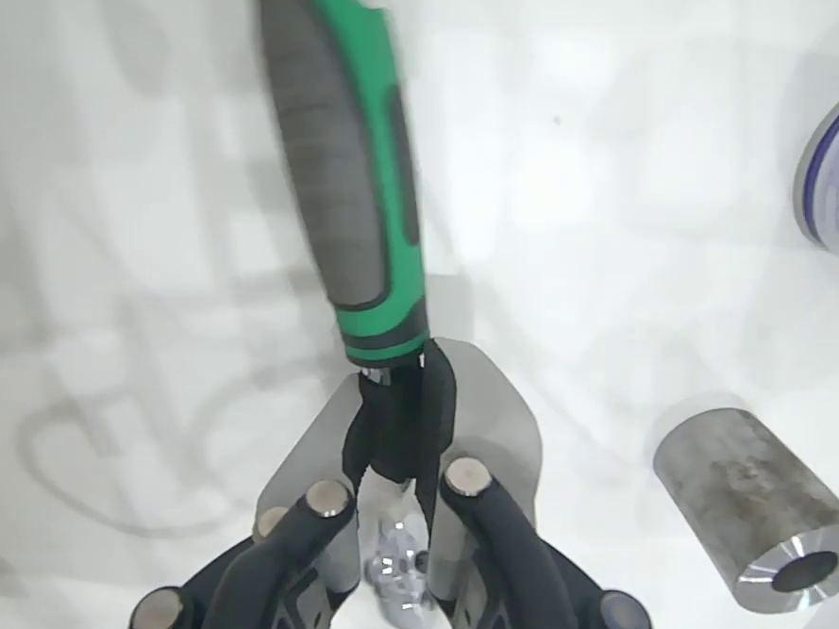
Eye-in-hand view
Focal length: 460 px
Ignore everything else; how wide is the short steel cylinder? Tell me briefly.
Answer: 3.8 centimetres, roughly.
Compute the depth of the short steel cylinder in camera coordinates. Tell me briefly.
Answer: Looks like 11.9 centimetres.
